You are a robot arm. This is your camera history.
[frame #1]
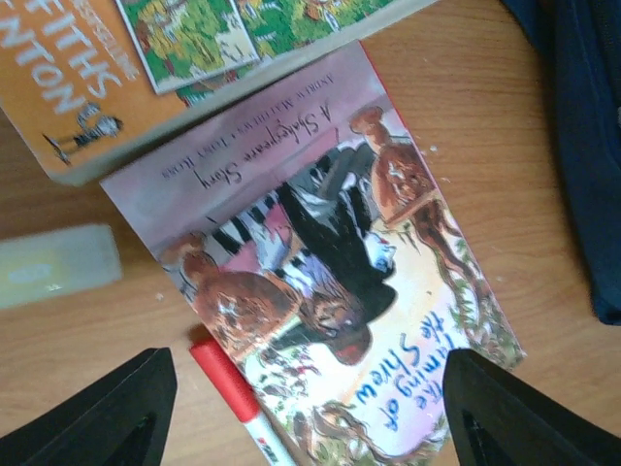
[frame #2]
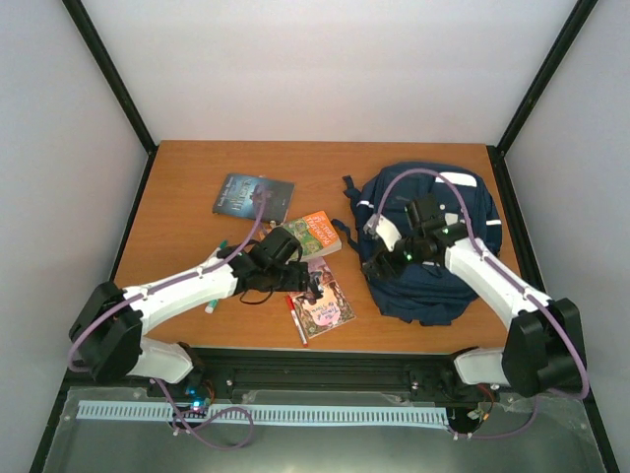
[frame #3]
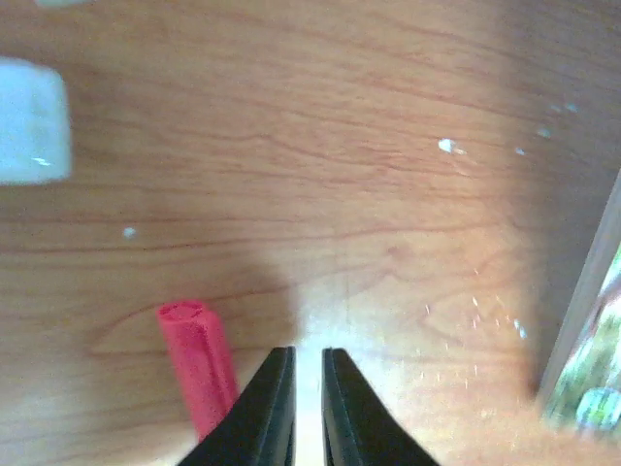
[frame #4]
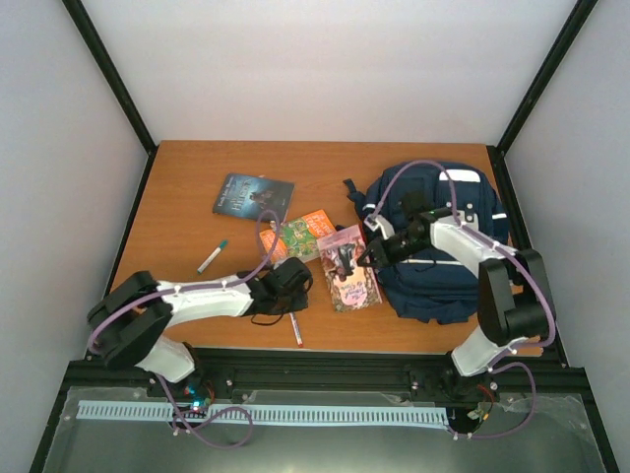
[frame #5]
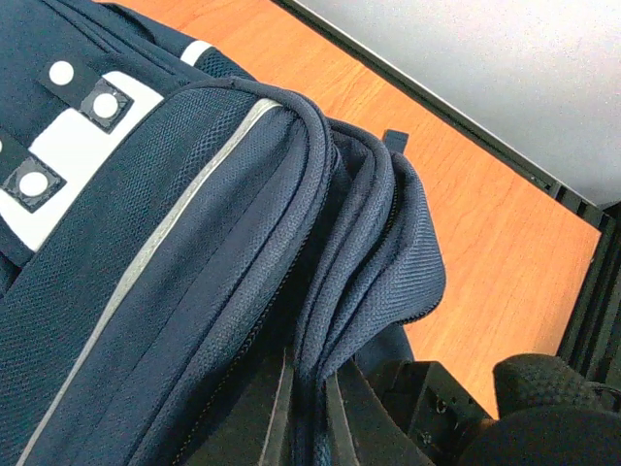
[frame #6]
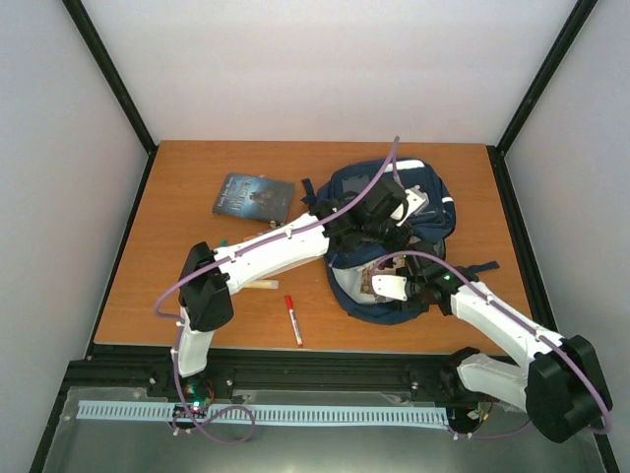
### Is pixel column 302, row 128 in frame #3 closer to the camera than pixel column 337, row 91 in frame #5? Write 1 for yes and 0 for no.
1

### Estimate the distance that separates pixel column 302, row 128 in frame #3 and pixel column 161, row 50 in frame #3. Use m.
0.038 m

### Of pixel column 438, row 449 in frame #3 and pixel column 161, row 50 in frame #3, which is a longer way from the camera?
pixel column 438, row 449 in frame #3

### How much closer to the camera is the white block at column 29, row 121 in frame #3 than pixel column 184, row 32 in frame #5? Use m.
0.339 m

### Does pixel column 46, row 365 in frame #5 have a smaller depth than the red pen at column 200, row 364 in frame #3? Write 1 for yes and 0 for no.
0

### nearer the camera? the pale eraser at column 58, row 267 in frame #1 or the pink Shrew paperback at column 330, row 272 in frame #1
the pale eraser

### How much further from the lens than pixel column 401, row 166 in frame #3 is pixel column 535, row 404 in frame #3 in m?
0.030 m

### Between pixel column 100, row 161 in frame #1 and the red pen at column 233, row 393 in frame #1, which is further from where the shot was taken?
the red pen at column 233, row 393 in frame #1

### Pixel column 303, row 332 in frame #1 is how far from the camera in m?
0.166 m

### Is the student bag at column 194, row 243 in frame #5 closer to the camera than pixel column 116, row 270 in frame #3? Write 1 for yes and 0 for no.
0

